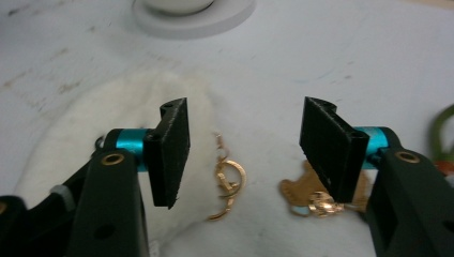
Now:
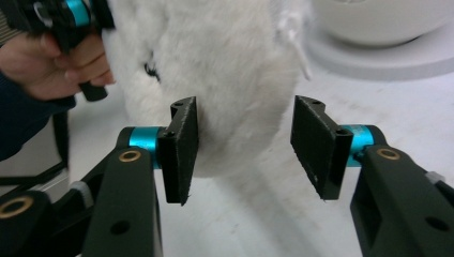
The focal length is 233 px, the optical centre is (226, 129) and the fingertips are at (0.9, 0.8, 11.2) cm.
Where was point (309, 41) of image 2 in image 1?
[136, 11]
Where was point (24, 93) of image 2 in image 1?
out of view
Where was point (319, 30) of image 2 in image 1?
[141, 2]
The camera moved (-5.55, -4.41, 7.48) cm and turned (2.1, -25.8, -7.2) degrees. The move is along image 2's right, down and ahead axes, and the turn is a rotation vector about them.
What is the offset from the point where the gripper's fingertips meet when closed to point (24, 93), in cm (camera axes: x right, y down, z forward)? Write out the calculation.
Same point in image 1: out of view, so can't triangulate
Depth ≈ 24.3 cm
Right of the camera ≈ -21.3 cm
Down from the camera ≈ -3.7 cm
From the fingertips = (right, down, depth) - fingertips = (-21.3, -3.7, 24.3) - (0.9, 0.8, 11.2) = (-22.2, -4.5, 13.1) cm
Would the fingertips close on that exact spot? no
